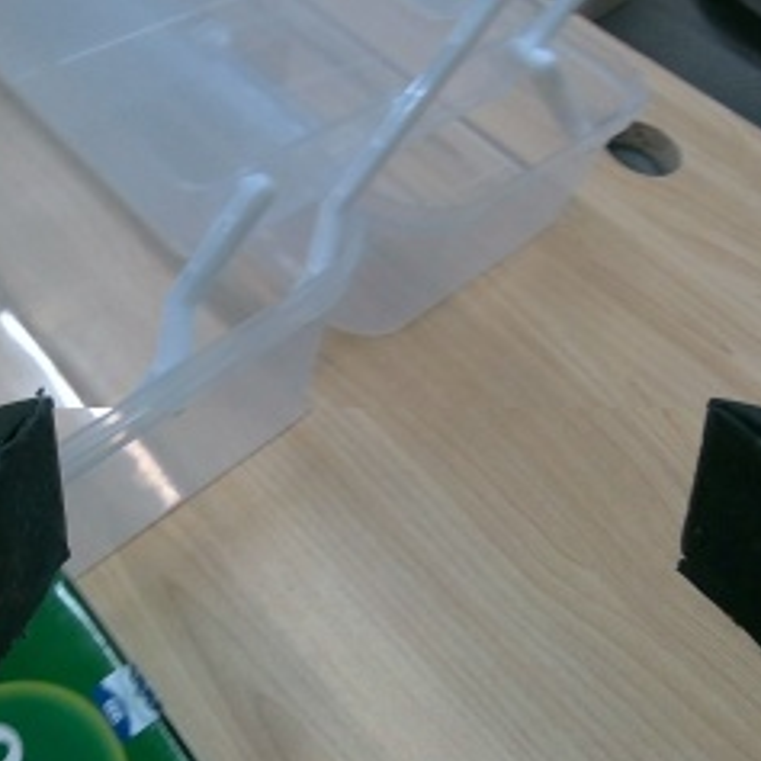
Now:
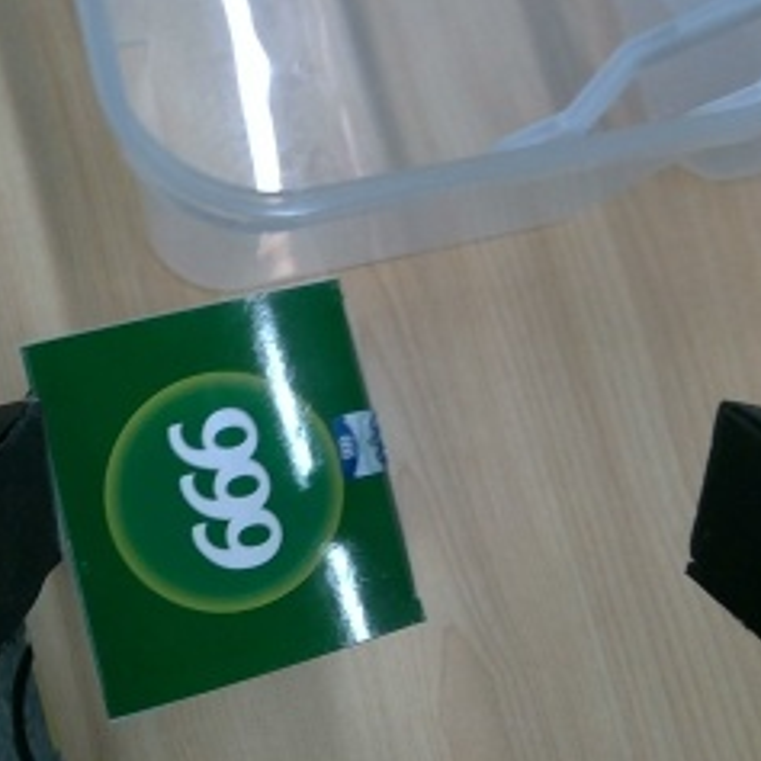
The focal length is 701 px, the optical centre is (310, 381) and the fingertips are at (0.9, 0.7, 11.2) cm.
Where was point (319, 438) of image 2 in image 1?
[83, 714]
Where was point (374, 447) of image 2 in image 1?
[143, 698]
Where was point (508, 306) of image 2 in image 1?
[294, 503]
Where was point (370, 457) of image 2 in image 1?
[142, 709]
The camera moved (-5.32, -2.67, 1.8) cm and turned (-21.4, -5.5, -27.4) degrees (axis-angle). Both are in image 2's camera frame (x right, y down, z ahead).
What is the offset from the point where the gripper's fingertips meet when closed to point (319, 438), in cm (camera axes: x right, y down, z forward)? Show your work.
Match in image 1: (83, 714)
Lens distortion: small
Corrected for the turn = (83, 714) rotated by (21.4, 5.5, 27.4) degrees = (111, 325)
Shift in x = 111 - 319 = -208 px
Pixels from centre = 111 - 310 = -199 px
Depth = (focal length × move right - pixels from centre × move ahead) / shift = (701 × (-5.32) - (-199) × 1.8) / (-208) = (-3729.32 - (-358.2)) / (-208) = -3371.12 / (-208) = 16.2 cm
Right of the camera = (x - centre x) × depth / focal length = (319 - 310) × 16.2 / 701 = 0.2 cm
Down from the camera = (y - centre y) × depth / focal length = (438 - 381) × 16.2 / 701 = 1.3 cm
Offset = (right, down, depth) - fingertips = (0.2, 1.3, 16.2) - (0.9, 0.7, 11.2) = (-0.7, 0.6, 5.0) cm
If I closed now, would that point be between the fingertips? no
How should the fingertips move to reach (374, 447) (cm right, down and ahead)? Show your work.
Match in image 1: (143, 698)
Lens distortion: small
Corrected for the turn = (143, 698) rotated by (21.4, 5.5, 27.4) degrees = (164, 338)
Shift in x = 164 - 374 = -210 px
Pixels from centre = 164 - 310 = -146 px
Depth = (focal length × move right - pixels from centre × move ahead) / shift = (701 × (-5.32) - (-146) × 1.8) / (-210) = (-3729.32 - (-262.8)) / (-210) = -3466.52 / (-210) = 16.5 cm
Right of the camera = (x - centre x) × depth / focal length = (374 - 310) × 16.5 / 701 = 1.5 cm
Down from the camera = (y - centre y) × depth / focal length = (447 - 381) × 16.5 / 701 = 1.6 cm
Offset = (right, down, depth) - fingertips = (1.5, 1.6, 16.5) - (0.9, 0.7, 11.2) = (0.6, 0.9, 5.3) cm
If I closed now, would that point be between the fingertips? no
